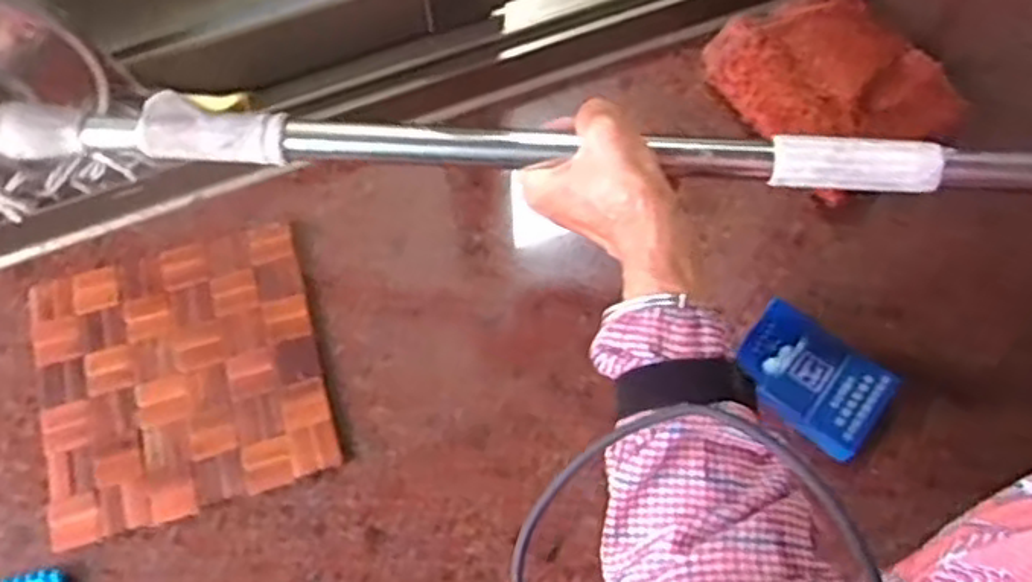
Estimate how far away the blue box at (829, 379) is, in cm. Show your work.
Opposite edges: (745, 335), (876, 425)
True span: about 9.6 cm
Apparent span = sqrt((876 - 745)^2 + (425 - 335)^2) = 159 px
Focal length: about 870 px
Distance = focal length * true span / apparent span = 870 * 9.6 / 159 = 52.5 cm
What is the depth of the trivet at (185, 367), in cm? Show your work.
Opposite edges: (38, 423), (319, 353)
True span: about 18.1 cm
Apparent span = sqrt((319 - 38)^2 + (423 - 353)^2) = 290 px
Distance = focal length * true span / apparent span = 870 * 18.1 / 290 = 54.3 cm
